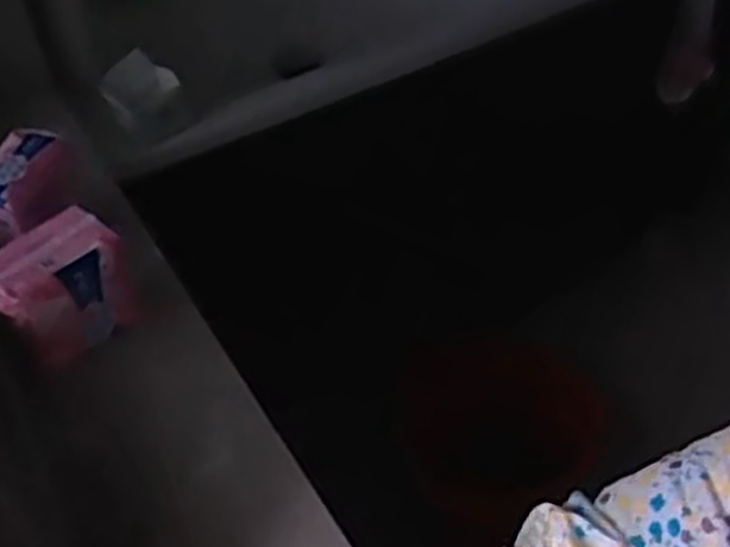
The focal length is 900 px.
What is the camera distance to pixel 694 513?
0.35 meters

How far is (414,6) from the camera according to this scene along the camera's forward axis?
1.29 m

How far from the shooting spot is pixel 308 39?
1.37m

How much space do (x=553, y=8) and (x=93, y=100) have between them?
0.60m

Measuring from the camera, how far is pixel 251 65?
4.420 ft

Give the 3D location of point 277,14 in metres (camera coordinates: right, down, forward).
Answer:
(-0.130, -0.385, 1.344)

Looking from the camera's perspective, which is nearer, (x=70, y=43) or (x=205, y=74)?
(x=70, y=43)

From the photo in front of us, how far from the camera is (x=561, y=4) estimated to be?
118.2 cm

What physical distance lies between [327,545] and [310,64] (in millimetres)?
974

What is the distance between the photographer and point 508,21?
1210 mm

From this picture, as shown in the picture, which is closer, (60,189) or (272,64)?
(60,189)

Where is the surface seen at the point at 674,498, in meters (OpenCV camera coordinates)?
(0.123, 0.090, 0.359)

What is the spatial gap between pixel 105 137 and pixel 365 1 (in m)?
0.54

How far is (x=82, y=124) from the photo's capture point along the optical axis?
931 mm

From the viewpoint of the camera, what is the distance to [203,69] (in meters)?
1.32

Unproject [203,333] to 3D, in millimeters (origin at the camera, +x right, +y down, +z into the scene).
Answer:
(-126, 47, 702)

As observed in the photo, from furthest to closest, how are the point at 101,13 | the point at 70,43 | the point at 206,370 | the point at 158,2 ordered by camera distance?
the point at 158,2
the point at 101,13
the point at 70,43
the point at 206,370

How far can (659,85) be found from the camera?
53.99 inches

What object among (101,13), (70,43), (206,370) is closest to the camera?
(206,370)

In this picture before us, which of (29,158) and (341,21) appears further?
(341,21)

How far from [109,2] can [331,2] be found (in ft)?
1.13

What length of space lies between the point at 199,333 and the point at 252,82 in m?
0.74

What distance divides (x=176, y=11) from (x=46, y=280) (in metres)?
0.75
